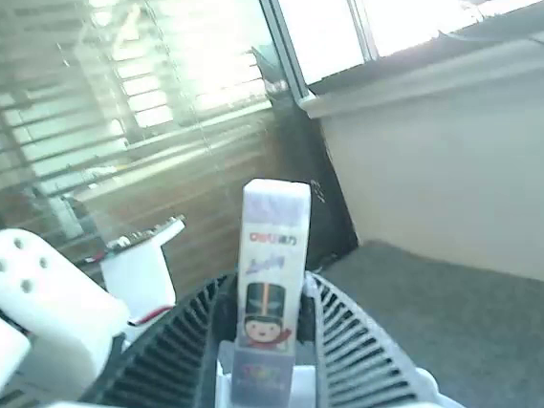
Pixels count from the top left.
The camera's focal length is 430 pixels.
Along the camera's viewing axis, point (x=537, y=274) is 19.2 inches out.
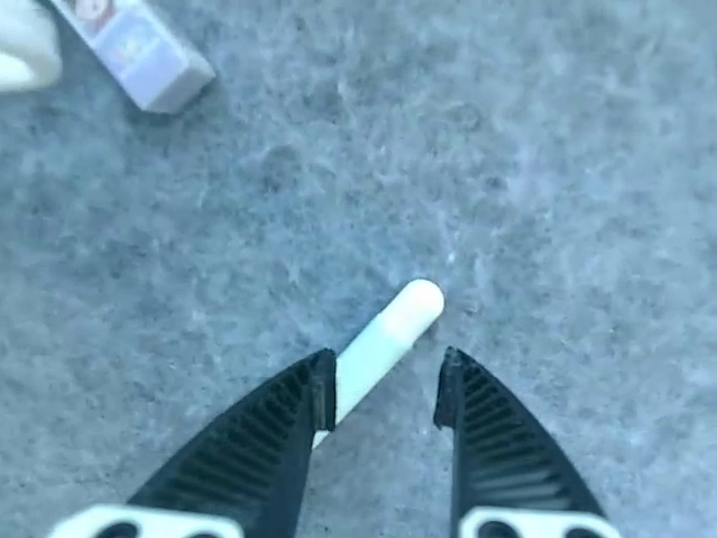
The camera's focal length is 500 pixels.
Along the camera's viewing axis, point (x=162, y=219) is 5.4 inches out.
